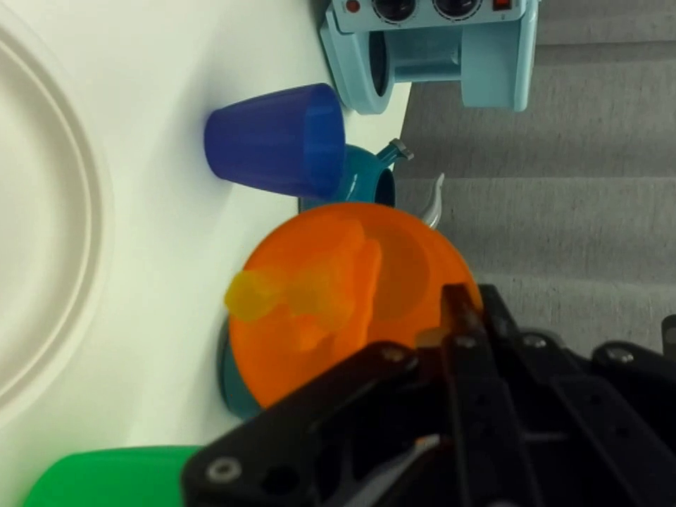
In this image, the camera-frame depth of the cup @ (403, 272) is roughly 7 inches.
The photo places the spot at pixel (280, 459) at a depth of 4 inches.
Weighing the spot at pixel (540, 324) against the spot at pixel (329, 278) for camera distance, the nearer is the spot at pixel (329, 278).
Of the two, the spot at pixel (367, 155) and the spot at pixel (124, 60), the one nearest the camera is the spot at pixel (124, 60).
